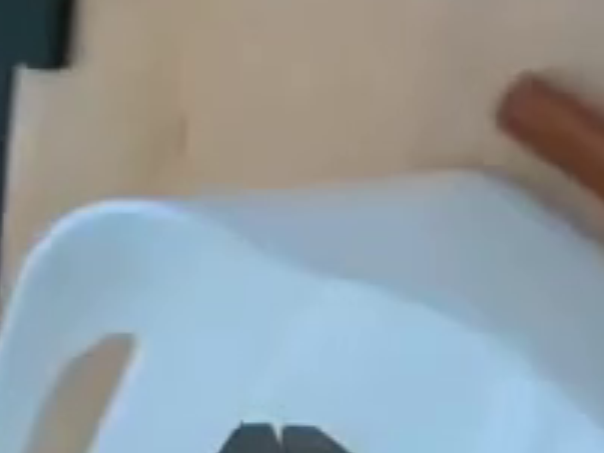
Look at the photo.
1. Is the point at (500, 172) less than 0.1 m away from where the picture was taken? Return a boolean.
false
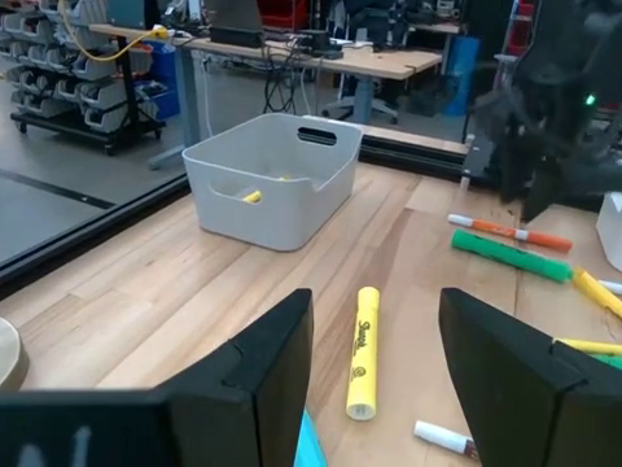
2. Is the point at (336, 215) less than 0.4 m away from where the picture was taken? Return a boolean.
false
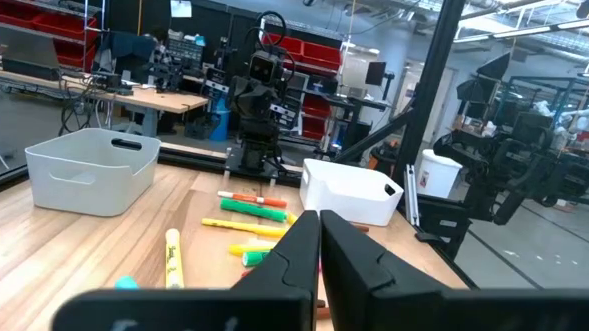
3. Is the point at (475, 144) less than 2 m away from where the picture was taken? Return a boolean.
true
